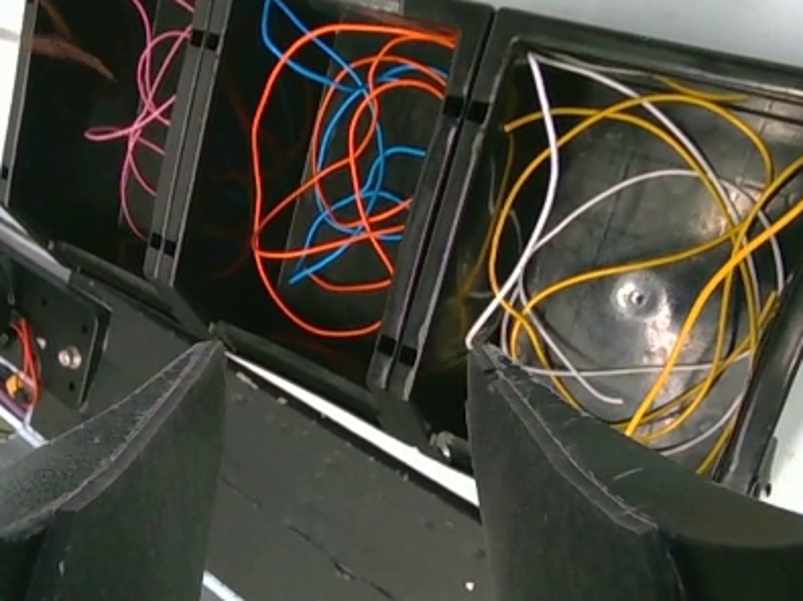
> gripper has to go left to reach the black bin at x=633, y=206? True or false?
False.
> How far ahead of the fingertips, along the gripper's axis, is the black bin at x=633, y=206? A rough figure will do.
14 cm.
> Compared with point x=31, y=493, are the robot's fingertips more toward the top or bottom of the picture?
Top.
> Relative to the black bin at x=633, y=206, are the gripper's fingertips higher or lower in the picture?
Lower.
